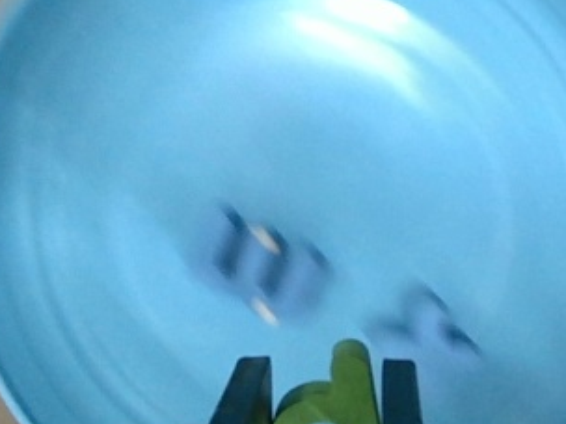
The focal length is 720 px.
From where this photo was taken, how far away is point column 395, row 229?
(a) 20.8 cm
(b) 14.0 cm
(c) 9.4 cm
(d) 30.9 cm
=> a
What's the distance to point column 436, row 233 from the camera position?
(a) 30.5 cm
(b) 13.8 cm
(c) 45.4 cm
(d) 20.5 cm
=> d
how about point column 80, row 356, is it farther than 40 cm from the camera
(a) No
(b) Yes
=> a
how far away is the blue plate at pixel column 101, row 38 from the camera in this shot
(a) 10.5 cm
(b) 21.1 cm
=> b
Depth to point column 120, row 112, please.
(a) 21.9 cm
(b) 5.2 cm
(c) 13.6 cm
(d) 8.4 cm
=> a
How much is the distance from the blue plate at pixel column 101, row 38 to point column 436, row 233?
(a) 1.0 cm
(b) 2.3 cm
(c) 5.1 cm
(d) 11.1 cm
=> d
How far into the scene is point column 278, row 10, counting from the camera?
(a) 89.4 cm
(b) 42.6 cm
(c) 20.3 cm
=> c
